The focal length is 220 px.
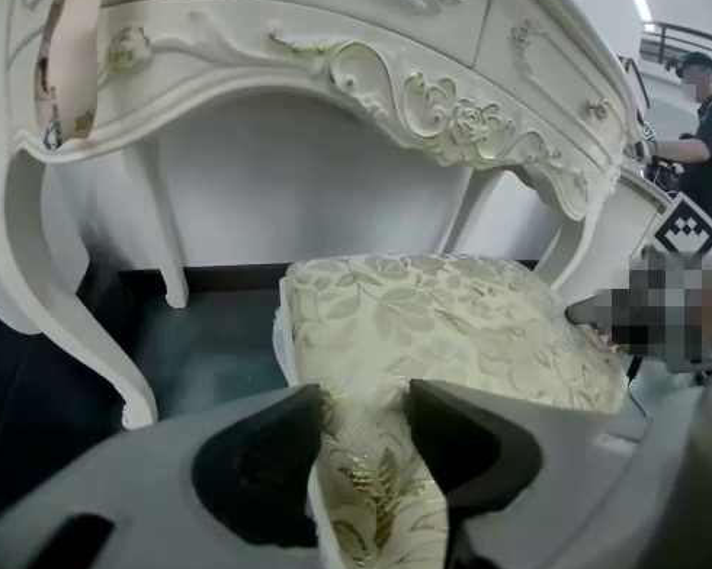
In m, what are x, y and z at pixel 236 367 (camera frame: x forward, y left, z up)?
(0.504, 0.305, -0.214)

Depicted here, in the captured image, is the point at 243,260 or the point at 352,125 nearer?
the point at 352,125

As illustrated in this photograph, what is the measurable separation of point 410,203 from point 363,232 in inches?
7.20

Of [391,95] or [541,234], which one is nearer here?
[391,95]

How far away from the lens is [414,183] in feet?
2.109

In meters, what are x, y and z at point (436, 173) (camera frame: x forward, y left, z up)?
(0.634, -0.257, 0.355)

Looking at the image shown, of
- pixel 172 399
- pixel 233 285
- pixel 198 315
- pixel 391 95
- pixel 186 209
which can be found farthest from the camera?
pixel 233 285

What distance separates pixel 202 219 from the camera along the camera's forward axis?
524 mm

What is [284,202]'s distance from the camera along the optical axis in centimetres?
57.1

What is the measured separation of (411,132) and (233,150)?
1.590ft

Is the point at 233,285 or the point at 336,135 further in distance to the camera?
the point at 233,285

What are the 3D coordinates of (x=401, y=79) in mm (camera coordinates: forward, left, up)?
(124, -34, 152)

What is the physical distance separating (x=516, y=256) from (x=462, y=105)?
127.6cm

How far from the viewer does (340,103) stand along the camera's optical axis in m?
0.133

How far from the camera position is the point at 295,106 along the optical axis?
1.362 ft

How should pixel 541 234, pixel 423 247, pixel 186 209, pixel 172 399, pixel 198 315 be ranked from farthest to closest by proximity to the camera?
pixel 541 234 > pixel 423 247 > pixel 198 315 > pixel 186 209 > pixel 172 399

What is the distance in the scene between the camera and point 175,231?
511 mm

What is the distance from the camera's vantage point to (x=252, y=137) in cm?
43.3

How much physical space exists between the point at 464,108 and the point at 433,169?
0.539 meters

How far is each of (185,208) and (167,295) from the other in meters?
0.268

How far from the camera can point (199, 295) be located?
645mm

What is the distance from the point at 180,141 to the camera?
37.7cm

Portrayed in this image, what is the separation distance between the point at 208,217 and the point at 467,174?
0.819 metres
